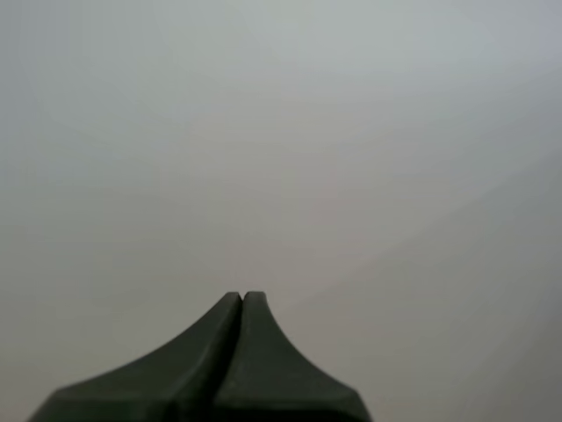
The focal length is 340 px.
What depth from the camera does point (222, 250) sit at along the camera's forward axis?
1.158ft

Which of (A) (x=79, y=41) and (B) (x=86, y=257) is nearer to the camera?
(A) (x=79, y=41)

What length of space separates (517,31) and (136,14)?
34.4 cm

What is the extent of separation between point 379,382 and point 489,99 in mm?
327

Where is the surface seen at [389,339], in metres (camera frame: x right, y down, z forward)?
(0.120, 0.141, 0.382)

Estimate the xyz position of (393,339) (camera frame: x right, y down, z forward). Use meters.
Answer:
(0.125, 0.141, 0.382)

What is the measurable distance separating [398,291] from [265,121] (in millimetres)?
227

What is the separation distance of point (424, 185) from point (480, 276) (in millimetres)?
123

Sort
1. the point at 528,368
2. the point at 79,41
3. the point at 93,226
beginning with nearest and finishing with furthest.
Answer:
the point at 79,41, the point at 93,226, the point at 528,368

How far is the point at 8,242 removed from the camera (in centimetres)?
34.4

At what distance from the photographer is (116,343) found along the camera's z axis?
373mm

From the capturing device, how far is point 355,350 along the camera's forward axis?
0.384 metres

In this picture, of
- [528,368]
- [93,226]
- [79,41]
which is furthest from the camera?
[528,368]

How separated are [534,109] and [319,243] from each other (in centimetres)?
24.7

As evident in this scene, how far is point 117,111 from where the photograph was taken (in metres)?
0.317

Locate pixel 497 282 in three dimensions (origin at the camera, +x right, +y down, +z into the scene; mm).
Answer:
(234, 74, 368)

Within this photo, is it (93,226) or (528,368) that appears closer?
(93,226)

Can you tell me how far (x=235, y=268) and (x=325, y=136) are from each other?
16.2 centimetres

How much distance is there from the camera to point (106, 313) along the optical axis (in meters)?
0.364

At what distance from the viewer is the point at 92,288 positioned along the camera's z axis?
35.8cm

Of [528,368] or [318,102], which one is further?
[528,368]

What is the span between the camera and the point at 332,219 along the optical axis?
1.143 ft

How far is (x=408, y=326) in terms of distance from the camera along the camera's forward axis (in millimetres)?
379
